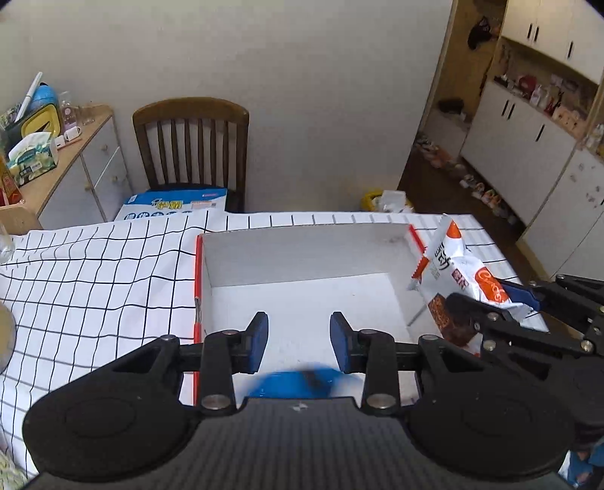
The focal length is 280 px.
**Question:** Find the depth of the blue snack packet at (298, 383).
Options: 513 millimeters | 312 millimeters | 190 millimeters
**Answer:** 312 millimeters

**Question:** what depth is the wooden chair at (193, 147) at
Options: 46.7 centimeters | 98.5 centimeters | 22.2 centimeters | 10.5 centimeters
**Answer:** 98.5 centimeters

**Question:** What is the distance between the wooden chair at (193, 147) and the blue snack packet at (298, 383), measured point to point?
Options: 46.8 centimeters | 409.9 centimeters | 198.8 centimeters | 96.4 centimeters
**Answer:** 96.4 centimeters

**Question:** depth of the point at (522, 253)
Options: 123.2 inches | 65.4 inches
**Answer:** 65.4 inches

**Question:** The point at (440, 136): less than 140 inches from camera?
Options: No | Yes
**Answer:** Yes

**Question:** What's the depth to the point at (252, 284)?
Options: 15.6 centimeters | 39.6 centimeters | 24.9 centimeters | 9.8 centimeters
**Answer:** 39.6 centimeters

